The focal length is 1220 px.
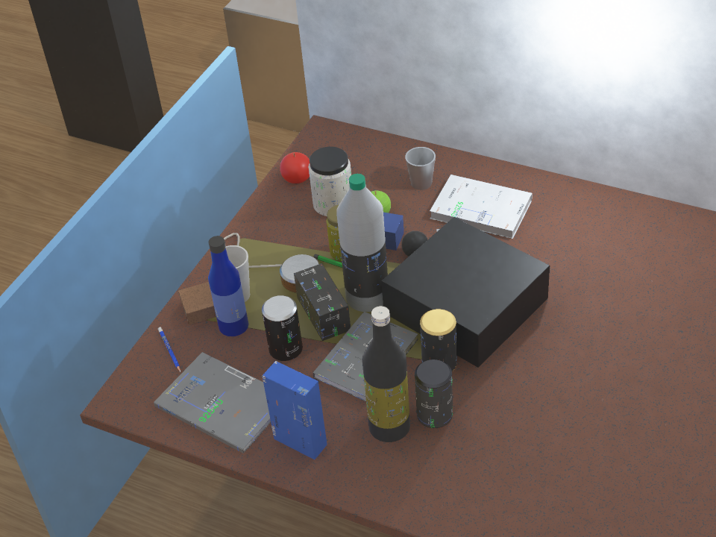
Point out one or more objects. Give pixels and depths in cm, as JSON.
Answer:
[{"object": "can", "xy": [434, 393], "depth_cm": 214.2}]

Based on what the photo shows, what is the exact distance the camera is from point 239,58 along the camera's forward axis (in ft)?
12.38

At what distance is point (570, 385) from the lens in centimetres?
226.6

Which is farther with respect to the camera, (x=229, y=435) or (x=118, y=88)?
(x=118, y=88)

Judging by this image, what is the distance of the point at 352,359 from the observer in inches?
91.59

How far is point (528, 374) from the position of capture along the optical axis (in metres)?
2.29

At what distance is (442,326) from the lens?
222.6 centimetres

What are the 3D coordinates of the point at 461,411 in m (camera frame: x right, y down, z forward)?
(0.190, 0.262, 2.240)

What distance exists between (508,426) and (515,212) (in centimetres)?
55.3

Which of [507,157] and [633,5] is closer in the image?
[633,5]

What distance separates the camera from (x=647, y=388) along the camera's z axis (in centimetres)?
224.8

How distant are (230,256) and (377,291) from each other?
30.7 centimetres

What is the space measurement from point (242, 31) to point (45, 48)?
60.4 centimetres

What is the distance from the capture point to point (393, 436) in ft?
7.19

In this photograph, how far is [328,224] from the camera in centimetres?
248.5

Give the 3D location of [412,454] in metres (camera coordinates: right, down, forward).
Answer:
(0.097, 0.332, 2.178)

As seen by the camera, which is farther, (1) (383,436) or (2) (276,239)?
(2) (276,239)

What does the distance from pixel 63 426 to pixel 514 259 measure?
1.04 m
